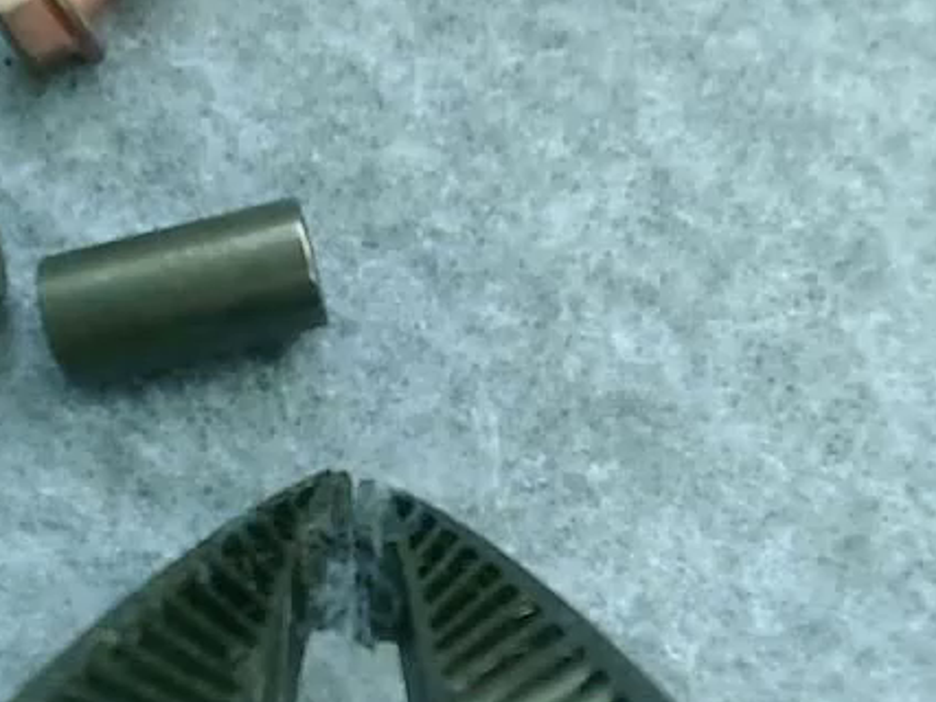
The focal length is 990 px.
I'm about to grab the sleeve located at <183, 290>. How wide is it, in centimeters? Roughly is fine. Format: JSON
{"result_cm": 2}
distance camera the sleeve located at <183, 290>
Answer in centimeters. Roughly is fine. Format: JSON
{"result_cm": 13}
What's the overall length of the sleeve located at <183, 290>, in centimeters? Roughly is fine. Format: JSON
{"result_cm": 4}
